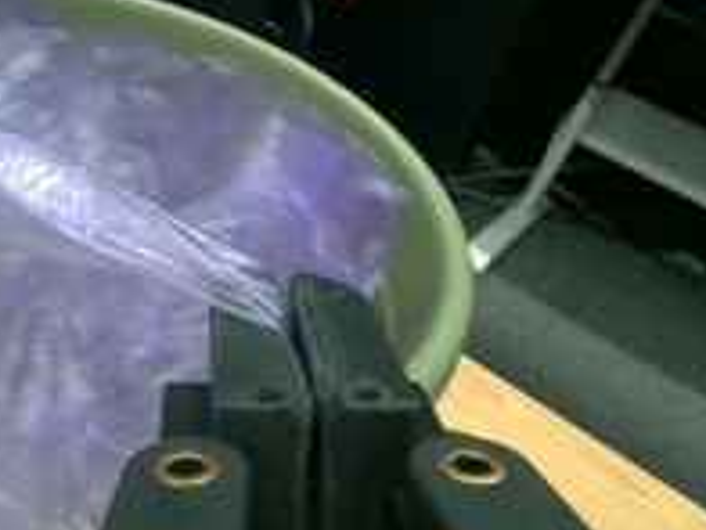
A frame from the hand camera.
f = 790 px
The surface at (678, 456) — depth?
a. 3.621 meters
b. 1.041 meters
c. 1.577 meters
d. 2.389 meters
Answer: c.
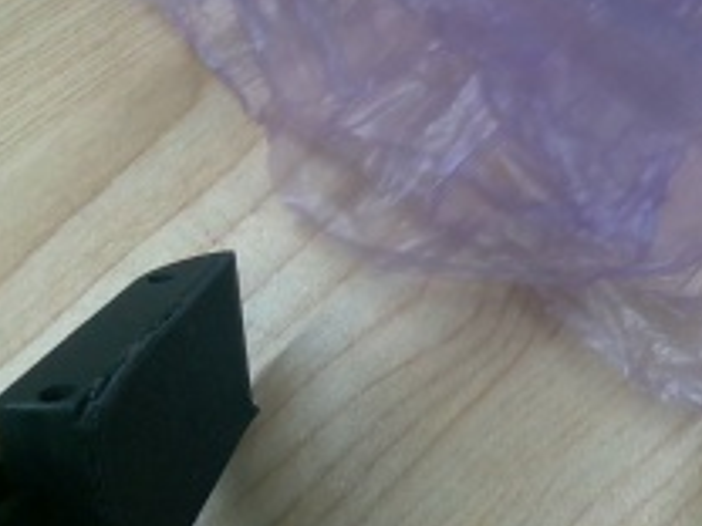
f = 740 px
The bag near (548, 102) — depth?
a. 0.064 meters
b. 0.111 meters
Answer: b.
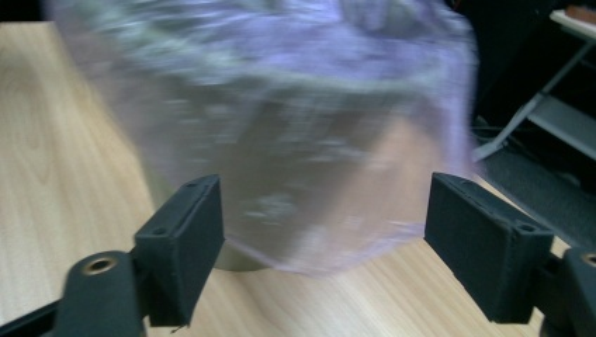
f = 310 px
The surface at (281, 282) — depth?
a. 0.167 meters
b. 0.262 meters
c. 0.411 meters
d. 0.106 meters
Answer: b.
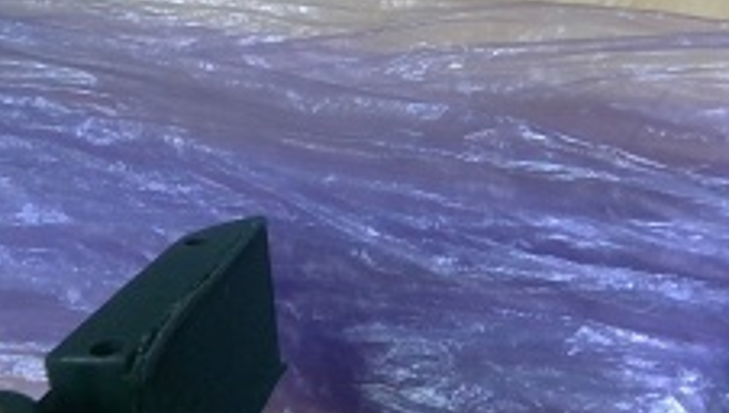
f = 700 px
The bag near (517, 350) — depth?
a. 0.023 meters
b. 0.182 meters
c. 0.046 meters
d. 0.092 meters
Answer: d.
